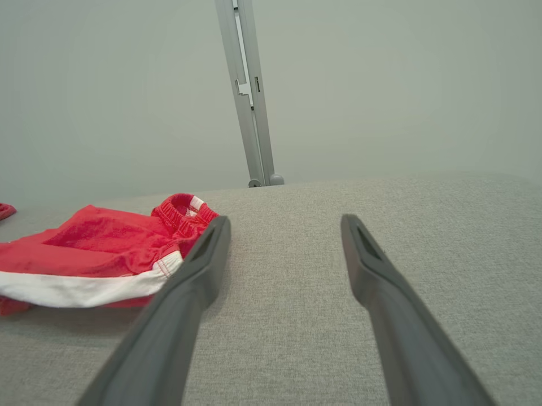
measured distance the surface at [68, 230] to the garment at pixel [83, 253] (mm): 43
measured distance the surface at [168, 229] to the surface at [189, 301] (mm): 245
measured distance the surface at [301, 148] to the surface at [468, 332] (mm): 607
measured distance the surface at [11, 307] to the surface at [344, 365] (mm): 298
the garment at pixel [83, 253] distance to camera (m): 0.239
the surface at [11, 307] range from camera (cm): 25.3
